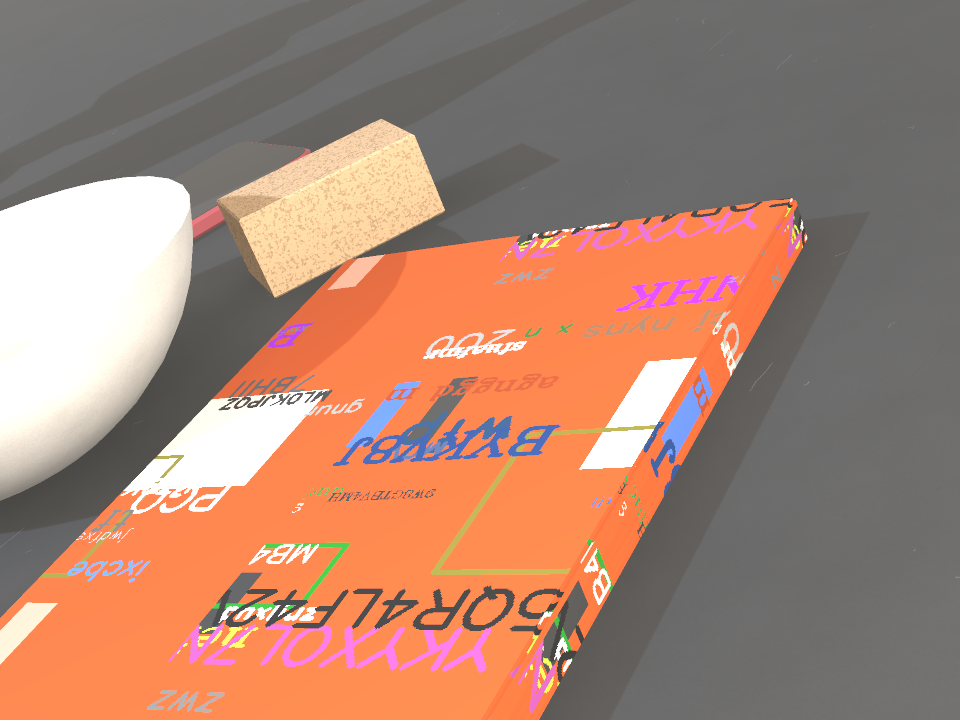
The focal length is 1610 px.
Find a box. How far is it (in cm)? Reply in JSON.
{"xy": [331, 206], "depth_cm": 61.2}
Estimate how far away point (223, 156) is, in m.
0.786
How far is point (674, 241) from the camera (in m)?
0.493
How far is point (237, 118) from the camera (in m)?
0.874
